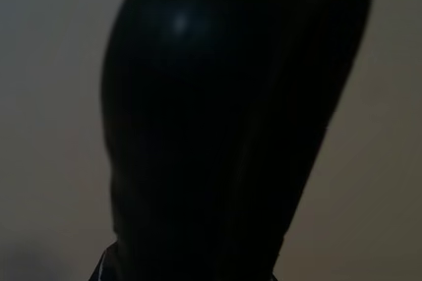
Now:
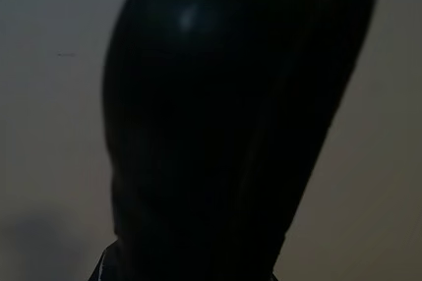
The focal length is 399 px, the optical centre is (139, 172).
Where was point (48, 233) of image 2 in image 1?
out of view
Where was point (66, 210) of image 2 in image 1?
[12, 224]
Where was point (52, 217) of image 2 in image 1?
[1, 230]
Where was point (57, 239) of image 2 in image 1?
[7, 248]
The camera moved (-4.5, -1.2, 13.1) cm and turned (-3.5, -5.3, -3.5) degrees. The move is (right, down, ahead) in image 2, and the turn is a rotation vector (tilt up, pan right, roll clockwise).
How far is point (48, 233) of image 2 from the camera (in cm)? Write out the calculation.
In image 1: out of view, so can't triangulate
Estimated depth ≈ 41.8 cm
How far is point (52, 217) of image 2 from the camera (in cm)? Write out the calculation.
In image 1: (1, 230)
Lens distortion: small
Without the rotation = (1, 230) rotated by (3.5, 5.3, 3.5) degrees = (39, 197)
Shift in y = 197 - 217 = -20 px
Pixels from centre = 197 - 172 = 25 px
Depth = (focal length × move down - pixels from centre × move ahead) / shift = (399 × (-1.2) - 25 × 13.1) / (-20) = (-478.8 - 327.5) / (-20) = -806.3 / (-20) = 40.3 cm
